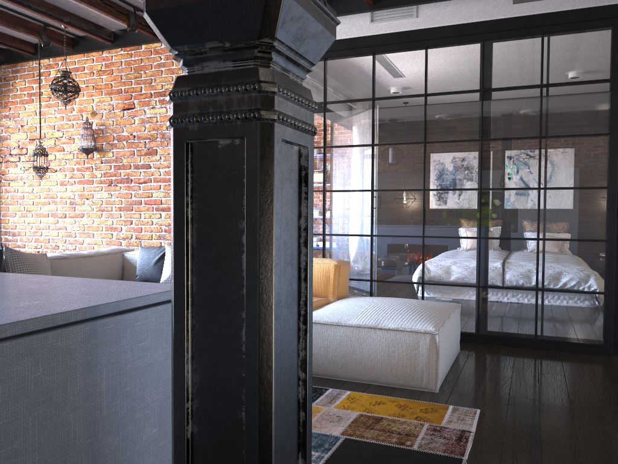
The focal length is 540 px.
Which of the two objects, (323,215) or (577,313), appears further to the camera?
(323,215)

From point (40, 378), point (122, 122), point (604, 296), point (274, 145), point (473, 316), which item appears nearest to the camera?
point (274, 145)

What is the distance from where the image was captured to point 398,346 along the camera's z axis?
3031mm

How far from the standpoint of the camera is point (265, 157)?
2.10ft

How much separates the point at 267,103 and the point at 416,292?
385 centimetres

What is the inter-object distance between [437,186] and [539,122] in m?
0.86

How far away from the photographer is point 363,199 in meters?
4.47

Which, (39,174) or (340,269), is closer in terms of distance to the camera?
(340,269)

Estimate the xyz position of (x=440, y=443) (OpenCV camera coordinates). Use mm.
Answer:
(566, 890, 2296)

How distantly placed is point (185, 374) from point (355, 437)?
184 cm

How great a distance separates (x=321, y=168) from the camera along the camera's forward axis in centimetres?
460

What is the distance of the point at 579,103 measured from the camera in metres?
3.83

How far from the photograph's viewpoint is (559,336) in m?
3.93

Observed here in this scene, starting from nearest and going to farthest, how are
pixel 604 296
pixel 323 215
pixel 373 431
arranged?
1. pixel 373 431
2. pixel 604 296
3. pixel 323 215

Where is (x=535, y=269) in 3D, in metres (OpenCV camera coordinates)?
(1.68, 0.25, 3.97)

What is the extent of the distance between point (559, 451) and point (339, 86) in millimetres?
3231

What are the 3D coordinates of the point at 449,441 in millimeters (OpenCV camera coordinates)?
(607, 889, 2315)

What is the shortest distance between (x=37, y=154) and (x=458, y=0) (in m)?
4.05

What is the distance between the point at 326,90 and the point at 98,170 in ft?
7.96

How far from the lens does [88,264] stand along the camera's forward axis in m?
4.40

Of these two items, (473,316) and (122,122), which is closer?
(473,316)

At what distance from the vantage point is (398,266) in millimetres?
4374

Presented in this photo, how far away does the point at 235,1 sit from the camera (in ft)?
2.03
